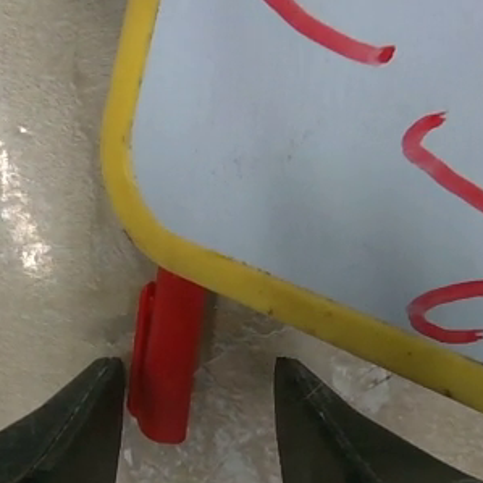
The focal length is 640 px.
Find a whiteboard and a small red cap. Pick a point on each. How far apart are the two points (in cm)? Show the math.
Whiteboard: at (296, 155), depth ≈ 8.9 cm
Small red cap: at (163, 357), depth ≈ 14.0 cm
Offset in the image plane ≈ 4.0 cm
Depth offset = 14.0 - 8.9 = 5.1 cm
Distance = sqrt(offset in the image plane^2 + depth offset^2) = sqrt(4.0^2 + 5.1^2) = 6.5 cm
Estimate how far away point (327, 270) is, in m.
0.088
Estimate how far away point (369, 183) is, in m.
0.084
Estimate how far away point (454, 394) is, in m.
0.081
